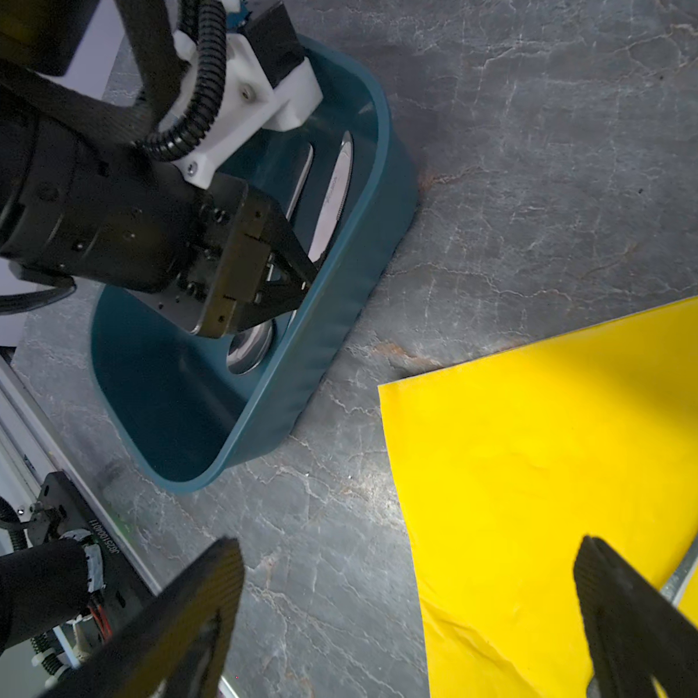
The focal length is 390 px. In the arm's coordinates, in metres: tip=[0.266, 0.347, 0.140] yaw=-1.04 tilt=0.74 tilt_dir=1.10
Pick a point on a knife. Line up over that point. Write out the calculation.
Knife: pixel (341, 175)
Where the gripper would land: (507, 468)
Offset right in the image ≈ -0.107 m
Offset up in the image ≈ 0.177 m
Image right, in the arm's axes = (cos(yaw), sin(yaw)) = (cos(-1.04), sin(-1.04)) = (0.506, -0.862)
Image up, in the arm's axes = (-sin(yaw), cos(yaw)) = (0.862, 0.506)
Move = offset right × image right + offset up × image up = -0.107 × (0.506, -0.862) + 0.177 × (0.862, 0.506) = (0.098, 0.182) m
Target = tip + move = (0.266, 0.347) + (0.098, 0.182) = (0.364, 0.529) m
Distance to move = √(0.098² + 0.182²) = 0.207 m
Lined up to begin with (within 0.02 m)? 0.207 ≥ 0.02, so no
